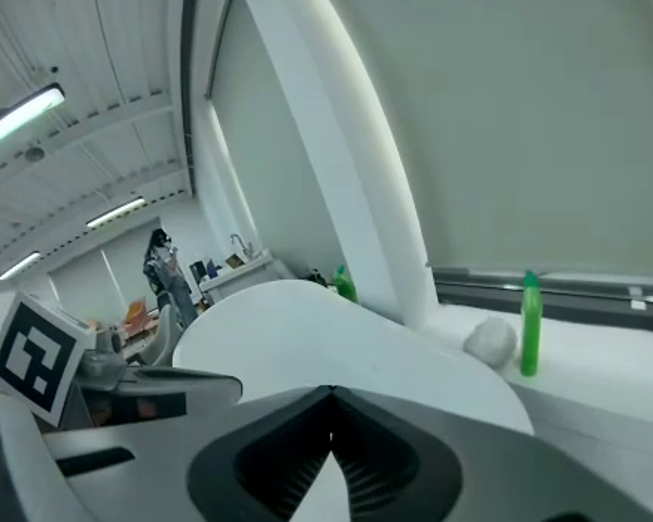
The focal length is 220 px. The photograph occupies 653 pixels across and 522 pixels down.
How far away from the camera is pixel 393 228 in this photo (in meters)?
0.644

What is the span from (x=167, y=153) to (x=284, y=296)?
3.582 meters

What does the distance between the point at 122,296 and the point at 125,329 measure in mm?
721

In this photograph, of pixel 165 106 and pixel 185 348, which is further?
pixel 165 106

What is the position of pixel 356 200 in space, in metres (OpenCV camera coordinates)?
(0.084, -0.175, 0.633)

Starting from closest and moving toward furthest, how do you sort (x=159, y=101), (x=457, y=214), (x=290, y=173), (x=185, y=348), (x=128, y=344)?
(x=457, y=214), (x=185, y=348), (x=290, y=173), (x=159, y=101), (x=128, y=344)

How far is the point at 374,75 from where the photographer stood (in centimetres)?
57.6

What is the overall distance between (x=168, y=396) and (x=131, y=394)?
0.090 feet

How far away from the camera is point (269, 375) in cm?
101.0

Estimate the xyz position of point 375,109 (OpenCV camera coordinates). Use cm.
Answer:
(14.7, -46.4, 61.6)

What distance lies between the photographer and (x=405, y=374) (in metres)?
0.572

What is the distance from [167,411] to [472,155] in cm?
69.0

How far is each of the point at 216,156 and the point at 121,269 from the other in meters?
4.042

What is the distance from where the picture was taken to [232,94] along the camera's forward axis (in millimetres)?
1419

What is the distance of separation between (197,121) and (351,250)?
236.4 cm

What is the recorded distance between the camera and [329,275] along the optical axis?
4.213 feet

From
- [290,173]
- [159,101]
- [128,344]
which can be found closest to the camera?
[290,173]

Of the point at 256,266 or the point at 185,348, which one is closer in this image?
the point at 185,348

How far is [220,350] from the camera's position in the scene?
94.1cm

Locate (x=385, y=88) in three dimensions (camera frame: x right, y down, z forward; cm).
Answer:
(17.1, -51.1, 57.0)

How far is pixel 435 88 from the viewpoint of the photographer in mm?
462

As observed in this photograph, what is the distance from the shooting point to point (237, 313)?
3.570 ft

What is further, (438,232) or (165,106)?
(165,106)
